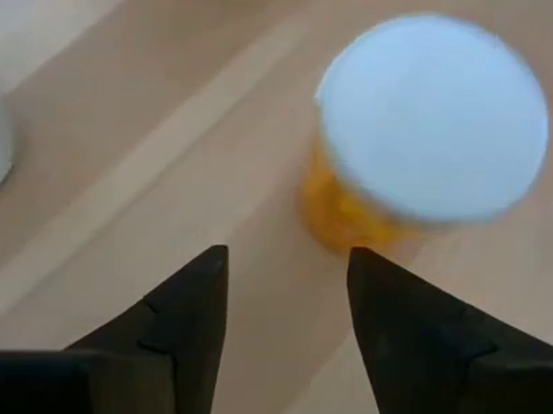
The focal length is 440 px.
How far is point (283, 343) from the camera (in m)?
0.136
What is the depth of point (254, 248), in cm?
14.4
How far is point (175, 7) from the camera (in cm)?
16.7
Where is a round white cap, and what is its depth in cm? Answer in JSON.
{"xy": [425, 128], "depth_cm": 8.8}
